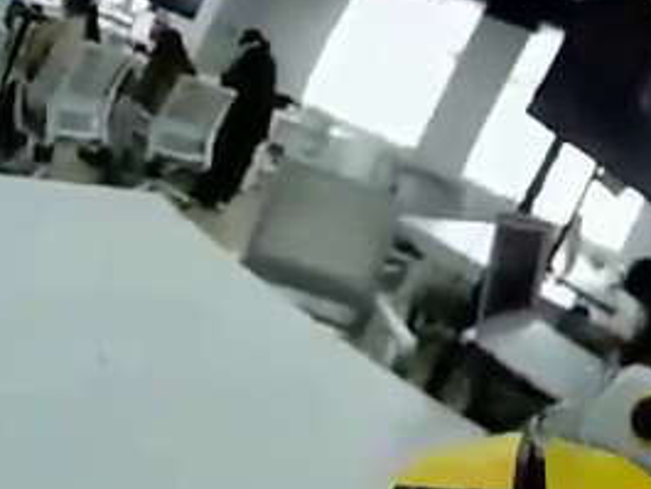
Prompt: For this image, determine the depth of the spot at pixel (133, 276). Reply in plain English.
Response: Close to 0.88 m.

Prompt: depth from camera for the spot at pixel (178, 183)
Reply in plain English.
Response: It's roughly 3.74 m from the lens.

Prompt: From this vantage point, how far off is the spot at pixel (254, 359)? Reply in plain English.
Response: Its depth is about 0.81 m.

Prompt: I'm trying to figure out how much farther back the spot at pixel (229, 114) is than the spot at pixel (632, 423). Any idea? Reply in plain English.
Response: The spot at pixel (229, 114) sits 3.28 m further back.

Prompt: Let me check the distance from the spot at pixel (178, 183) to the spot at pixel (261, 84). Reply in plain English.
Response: About 0.94 m.

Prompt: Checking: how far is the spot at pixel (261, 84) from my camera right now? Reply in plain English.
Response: Somewhere near 3.45 m.

